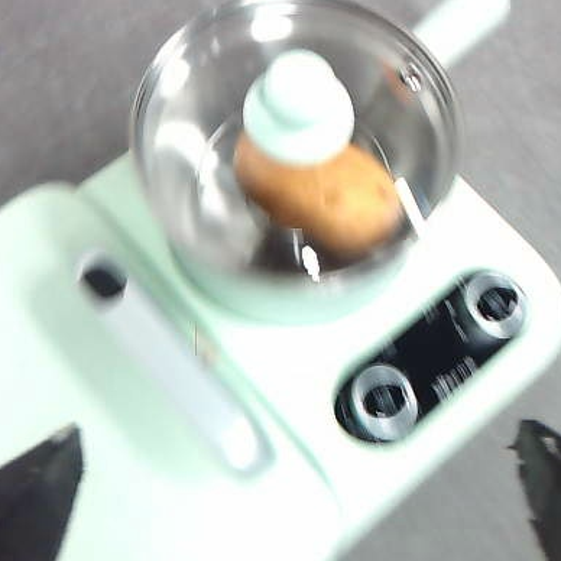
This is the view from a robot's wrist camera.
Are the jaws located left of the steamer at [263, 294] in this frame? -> No
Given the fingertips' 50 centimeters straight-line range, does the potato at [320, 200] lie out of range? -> No
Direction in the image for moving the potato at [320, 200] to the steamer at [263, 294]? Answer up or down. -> Down
